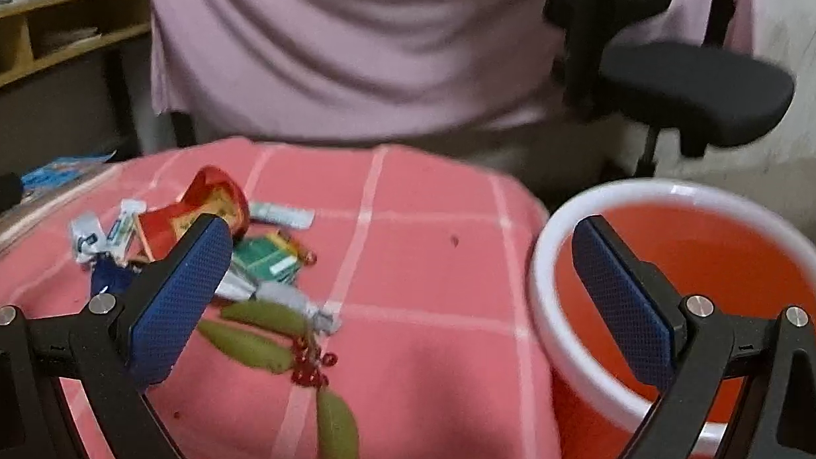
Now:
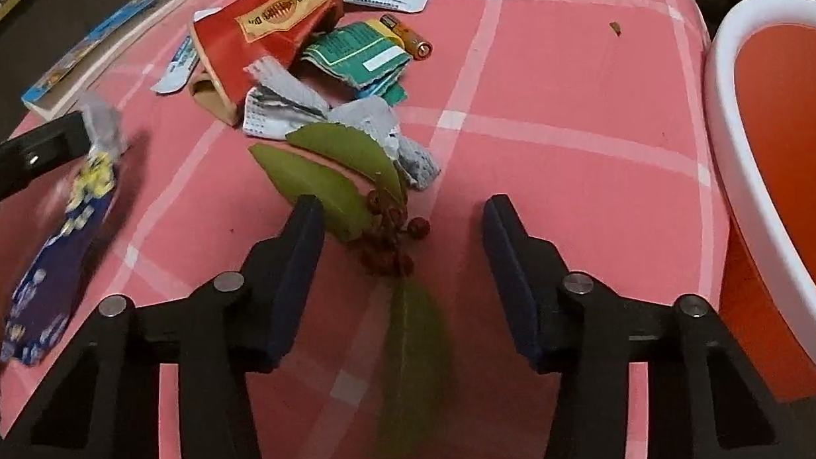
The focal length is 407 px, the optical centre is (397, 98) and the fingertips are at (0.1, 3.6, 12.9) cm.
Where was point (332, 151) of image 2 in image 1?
[258, 319]
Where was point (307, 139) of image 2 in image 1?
[237, 313]
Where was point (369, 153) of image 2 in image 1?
[287, 317]
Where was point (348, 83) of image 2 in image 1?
[259, 281]
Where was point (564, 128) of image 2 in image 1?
[412, 311]
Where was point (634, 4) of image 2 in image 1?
[472, 219]
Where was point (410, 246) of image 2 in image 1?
[325, 370]
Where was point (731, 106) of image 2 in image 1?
[547, 282]
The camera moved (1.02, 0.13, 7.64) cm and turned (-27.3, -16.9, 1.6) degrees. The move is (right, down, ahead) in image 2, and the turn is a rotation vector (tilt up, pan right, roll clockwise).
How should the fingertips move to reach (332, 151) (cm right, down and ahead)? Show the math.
Same point in image 1: (258, 319)
Lens distortion: too large to triangulate
Estimated depth ≈ 13.9 cm
Right of the camera = (x - centre x) · depth / focal length = (332 - 397) · 13.9 / 407 = -2.2 cm
Down from the camera = (y - centre y) · depth / focal length = (151 - 98) · 13.9 / 407 = 1.8 cm
From the fingertips = (right, down, depth) - fingertips = (-2.2, 1.8, 13.9) - (0.1, 3.6, 12.9) = (-2.3, -1.8, 1.0) cm
If I closed now, would that point be between the fingertips? maybe
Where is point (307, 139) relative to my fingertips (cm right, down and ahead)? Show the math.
Same point in image 1: (237, 313)
Lens distortion: too large to triangulate
Estimated depth ≈ 14.6 cm
Right of the camera = (x - centre x) · depth / focal length = (307 - 397) · 14.6 / 407 = -3.2 cm
Down from the camera = (y - centre y) · depth / focal length = (139 - 98) · 14.6 / 407 = 1.5 cm
From the fingertips = (right, down, depth) - fingertips = (-3.2, 1.5, 14.6) - (0.1, 3.6, 12.9) = (-3.3, -2.1, 1.7) cm
If I closed now, would that point be between the fingertips? no
